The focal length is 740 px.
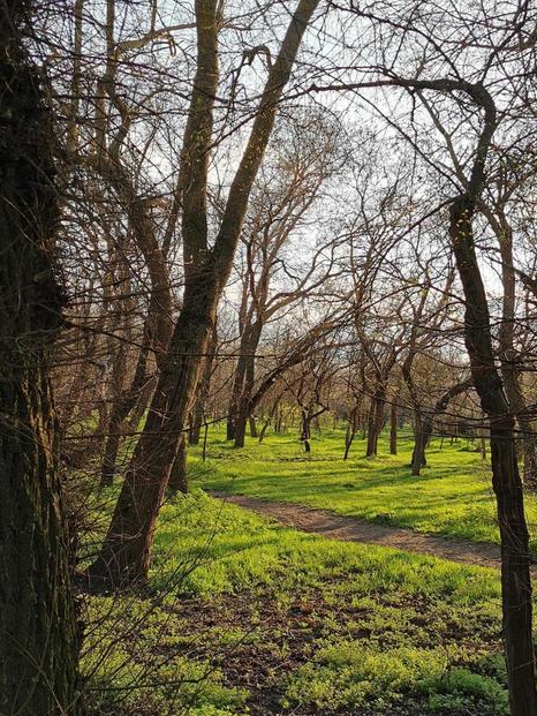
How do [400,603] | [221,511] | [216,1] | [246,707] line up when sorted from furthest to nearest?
1. [221,511]
2. [400,603]
3. [246,707]
4. [216,1]

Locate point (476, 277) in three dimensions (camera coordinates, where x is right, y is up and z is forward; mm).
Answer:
(1439, 558, 4999)

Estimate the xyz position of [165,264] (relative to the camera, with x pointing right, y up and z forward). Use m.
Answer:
(-0.52, 0.48, 3.79)

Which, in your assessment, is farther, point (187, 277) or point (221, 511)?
point (221, 511)

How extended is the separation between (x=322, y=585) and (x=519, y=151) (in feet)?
23.5

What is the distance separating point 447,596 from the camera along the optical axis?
31.7 ft

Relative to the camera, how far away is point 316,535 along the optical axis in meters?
13.5

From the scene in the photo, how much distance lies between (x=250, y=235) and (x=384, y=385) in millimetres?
7154

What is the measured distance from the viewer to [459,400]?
5194 mm

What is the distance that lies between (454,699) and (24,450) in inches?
201

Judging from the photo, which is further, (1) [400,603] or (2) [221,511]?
(2) [221,511]

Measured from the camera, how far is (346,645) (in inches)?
303

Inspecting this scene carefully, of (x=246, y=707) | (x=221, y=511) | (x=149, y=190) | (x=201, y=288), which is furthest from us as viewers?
(x=221, y=511)

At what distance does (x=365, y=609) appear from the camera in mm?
9080

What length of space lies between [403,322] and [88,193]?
1.73 m

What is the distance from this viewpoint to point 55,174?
10.3ft

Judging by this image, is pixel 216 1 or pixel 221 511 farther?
pixel 221 511

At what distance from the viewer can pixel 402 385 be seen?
5114 mm

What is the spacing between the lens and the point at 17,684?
2.99 m

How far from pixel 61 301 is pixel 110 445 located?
137 cm

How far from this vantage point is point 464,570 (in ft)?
35.0

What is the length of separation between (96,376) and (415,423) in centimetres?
264

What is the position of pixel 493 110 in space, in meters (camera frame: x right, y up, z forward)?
(1.42, 1.56, 4.48)
